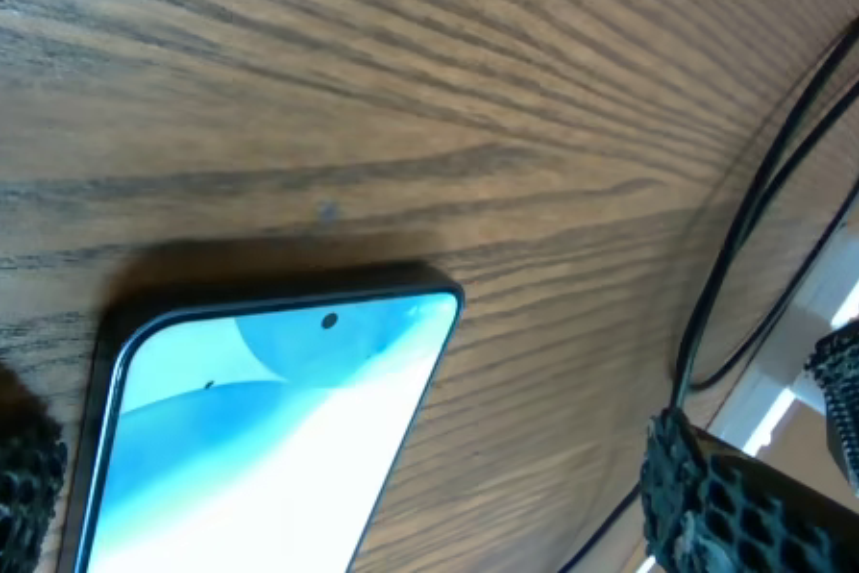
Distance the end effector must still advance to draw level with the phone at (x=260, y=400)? 1.5 cm
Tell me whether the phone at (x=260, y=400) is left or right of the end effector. Left
